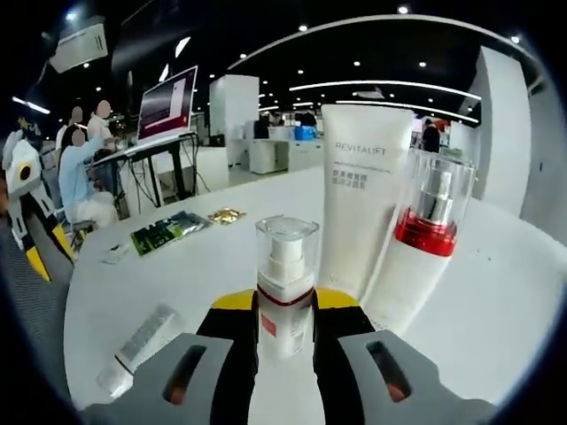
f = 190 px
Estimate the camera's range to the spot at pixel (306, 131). 9.4 feet.
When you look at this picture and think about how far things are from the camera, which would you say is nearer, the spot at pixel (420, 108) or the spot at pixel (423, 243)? The spot at pixel (423, 243).
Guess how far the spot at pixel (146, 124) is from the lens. 1.8 feet.
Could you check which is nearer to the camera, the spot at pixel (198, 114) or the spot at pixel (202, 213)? The spot at pixel (202, 213).
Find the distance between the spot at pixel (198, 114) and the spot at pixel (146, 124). 15.9 feet.
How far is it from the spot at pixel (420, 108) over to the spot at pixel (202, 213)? 20.8 feet.
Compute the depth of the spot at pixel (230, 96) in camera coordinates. 12.5 feet.
